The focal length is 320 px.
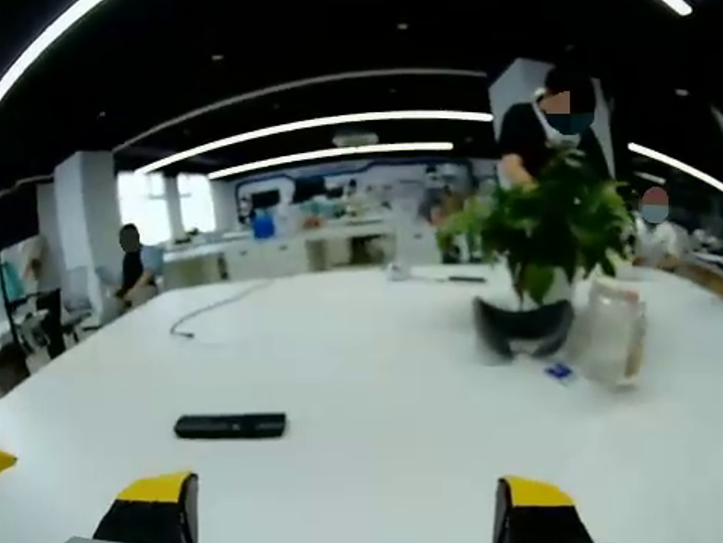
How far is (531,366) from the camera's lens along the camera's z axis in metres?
0.429

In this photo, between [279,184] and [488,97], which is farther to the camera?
[279,184]

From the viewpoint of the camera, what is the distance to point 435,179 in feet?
14.125

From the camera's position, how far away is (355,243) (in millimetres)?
3622

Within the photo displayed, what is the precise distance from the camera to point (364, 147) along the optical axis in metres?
4.781

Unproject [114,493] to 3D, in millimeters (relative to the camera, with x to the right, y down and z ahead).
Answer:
(-272, 230, 207)

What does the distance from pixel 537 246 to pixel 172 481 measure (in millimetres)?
535

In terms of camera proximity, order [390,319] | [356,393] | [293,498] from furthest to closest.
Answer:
[390,319]
[356,393]
[293,498]

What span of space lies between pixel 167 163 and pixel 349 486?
5.547m

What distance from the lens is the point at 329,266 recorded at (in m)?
3.553

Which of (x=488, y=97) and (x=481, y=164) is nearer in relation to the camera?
(x=488, y=97)

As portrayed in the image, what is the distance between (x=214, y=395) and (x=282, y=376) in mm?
112

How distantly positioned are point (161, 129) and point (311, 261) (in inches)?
121.24

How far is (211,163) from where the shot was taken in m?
4.888

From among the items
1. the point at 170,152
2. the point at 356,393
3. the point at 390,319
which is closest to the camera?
the point at 356,393

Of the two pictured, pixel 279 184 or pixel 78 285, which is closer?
pixel 78 285

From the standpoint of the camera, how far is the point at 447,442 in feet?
0.979

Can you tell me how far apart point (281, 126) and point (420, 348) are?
4547 millimetres

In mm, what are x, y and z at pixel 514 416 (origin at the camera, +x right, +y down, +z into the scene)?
(185, 164, 322)

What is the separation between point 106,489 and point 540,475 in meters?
0.467

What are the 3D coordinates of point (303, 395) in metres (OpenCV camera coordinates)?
(-0.079, 0.169, 0.413)

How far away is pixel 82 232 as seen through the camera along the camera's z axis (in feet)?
9.083

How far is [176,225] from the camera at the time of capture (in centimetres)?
457.8
